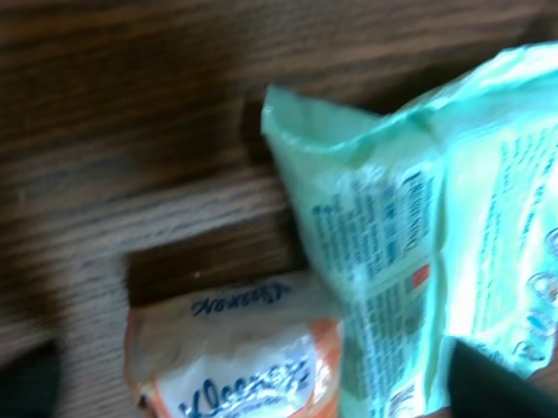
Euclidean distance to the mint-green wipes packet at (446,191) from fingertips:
2 inches
